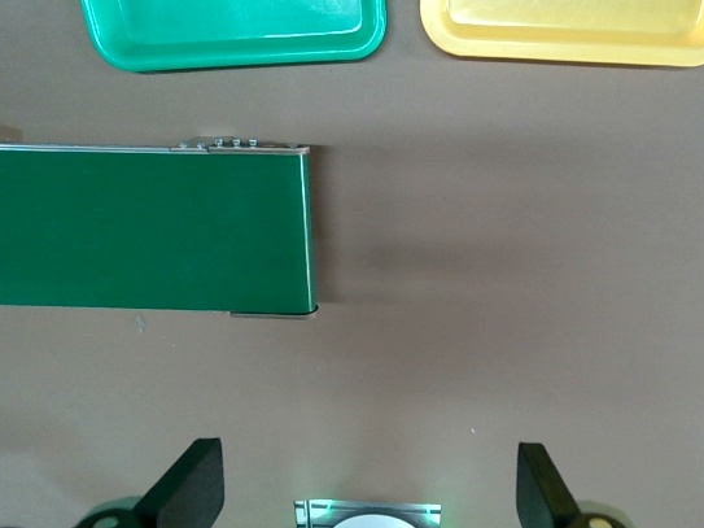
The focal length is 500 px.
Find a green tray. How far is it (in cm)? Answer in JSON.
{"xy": [161, 13], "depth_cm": 43.6}
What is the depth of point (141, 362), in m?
0.590
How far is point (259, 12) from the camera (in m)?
0.433
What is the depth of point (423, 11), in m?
0.410
